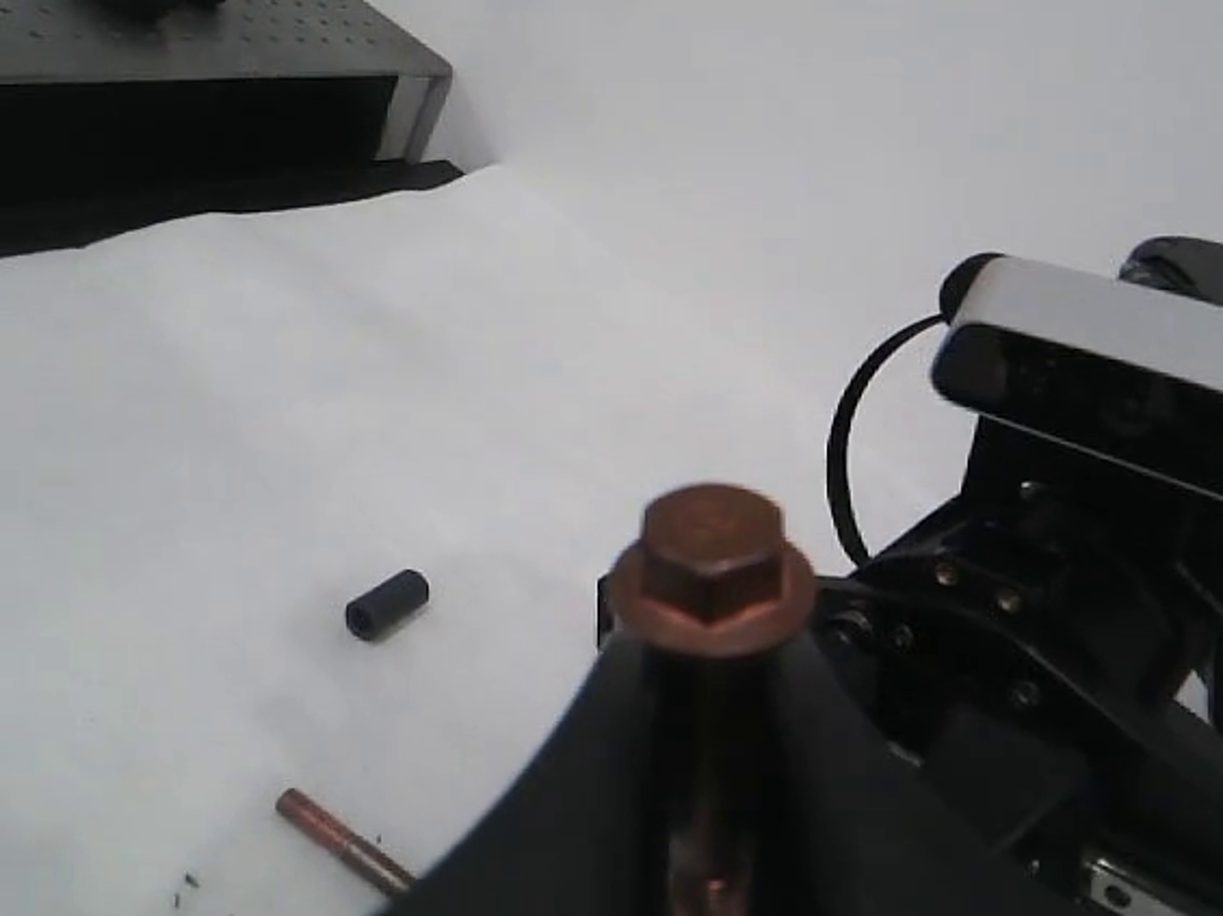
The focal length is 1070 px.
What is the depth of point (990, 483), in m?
0.221
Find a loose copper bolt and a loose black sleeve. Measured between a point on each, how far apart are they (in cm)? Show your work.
Loose copper bolt: at (343, 841), depth ≈ 35.7 cm
Loose black sleeve: at (386, 605), depth ≈ 43.9 cm
Difference across the image ≈ 6.4 cm
Depth difference = 43.9 - 35.7 = 8.2 cm
Total distance = √(difference across the image² + depth difference²) = √(6.4² + 8.2²) = 10.4 cm
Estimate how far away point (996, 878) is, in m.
0.071
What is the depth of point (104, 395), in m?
0.472
